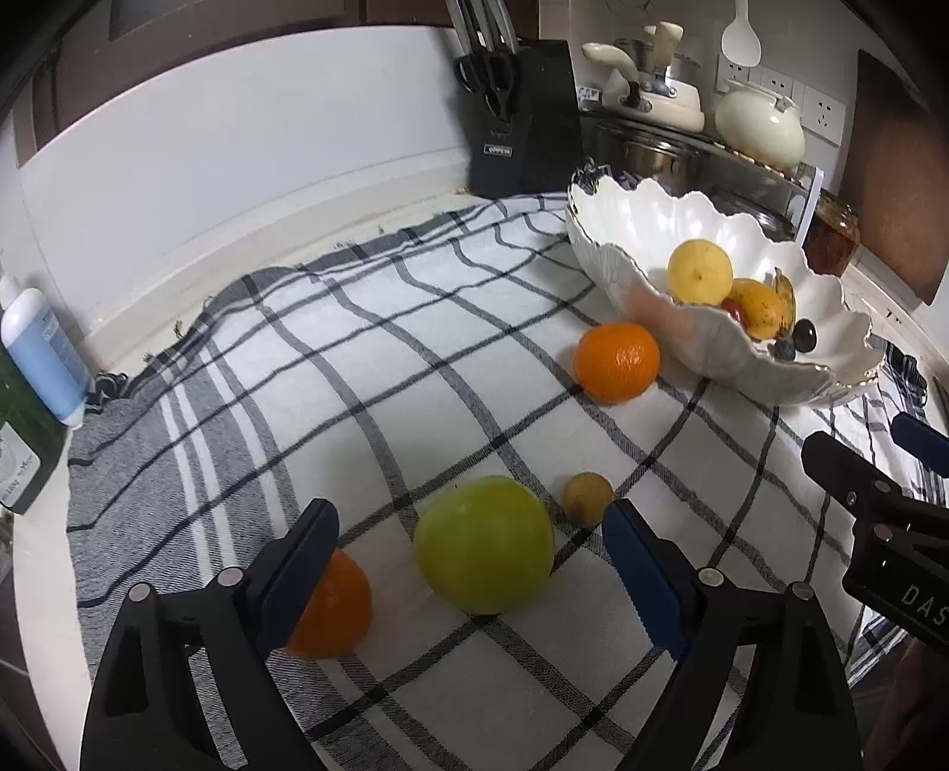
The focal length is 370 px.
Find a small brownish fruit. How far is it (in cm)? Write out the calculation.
Pixel: (588, 499)
Opposite edges: (569, 522), (598, 473)
Size in pixels = sqrt((598 - 569)^2 + (522 - 473)^2) = 57 px
Physical size: about 2.3 cm
Depth = focal length * physical size / size in pixels = 370 * 2.3 / 57 = 14.9 cm
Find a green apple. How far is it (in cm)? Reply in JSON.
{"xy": [484, 543], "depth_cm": 10.4}
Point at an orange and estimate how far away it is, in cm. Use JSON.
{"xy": [336, 611], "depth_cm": 9.8}
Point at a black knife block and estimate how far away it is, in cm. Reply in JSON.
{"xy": [522, 119], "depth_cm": 32.4}
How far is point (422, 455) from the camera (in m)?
0.174
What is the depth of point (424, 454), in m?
0.174
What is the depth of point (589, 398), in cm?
19.6
